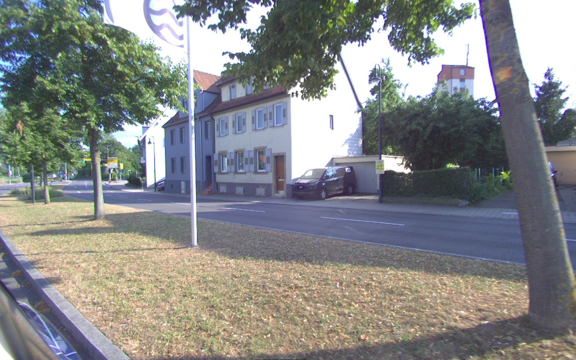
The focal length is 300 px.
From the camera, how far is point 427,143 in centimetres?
1458

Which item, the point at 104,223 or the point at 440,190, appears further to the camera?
the point at 440,190

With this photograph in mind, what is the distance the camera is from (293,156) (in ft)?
64.9

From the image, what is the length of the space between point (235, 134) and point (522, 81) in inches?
883

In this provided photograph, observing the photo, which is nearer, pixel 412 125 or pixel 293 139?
pixel 412 125

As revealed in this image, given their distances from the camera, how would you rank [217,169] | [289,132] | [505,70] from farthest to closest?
1. [217,169]
2. [289,132]
3. [505,70]

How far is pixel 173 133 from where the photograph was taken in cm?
3236

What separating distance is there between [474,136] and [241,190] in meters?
15.7

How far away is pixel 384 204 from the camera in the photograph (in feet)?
48.8

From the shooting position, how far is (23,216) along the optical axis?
12428 millimetres

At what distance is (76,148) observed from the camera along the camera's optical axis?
18453mm

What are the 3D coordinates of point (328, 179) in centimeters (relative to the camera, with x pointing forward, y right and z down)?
(1823, 273, 3)

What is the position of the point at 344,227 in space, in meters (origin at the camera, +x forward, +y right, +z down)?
(8.69, 1.77, 1.36)

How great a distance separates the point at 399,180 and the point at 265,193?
9.77 metres

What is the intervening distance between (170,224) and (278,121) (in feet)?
43.8

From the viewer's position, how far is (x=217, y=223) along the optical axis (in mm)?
8712

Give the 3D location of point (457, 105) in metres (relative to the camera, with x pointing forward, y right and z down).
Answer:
(14.57, 8.44, -3.49)

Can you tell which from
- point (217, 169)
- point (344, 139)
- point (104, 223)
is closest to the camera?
point (104, 223)

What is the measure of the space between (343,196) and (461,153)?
24.2 ft

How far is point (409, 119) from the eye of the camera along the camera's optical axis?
586 inches

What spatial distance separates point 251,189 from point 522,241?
58.7ft

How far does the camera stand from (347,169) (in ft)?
66.5

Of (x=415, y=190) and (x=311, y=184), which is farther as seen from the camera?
(x=311, y=184)
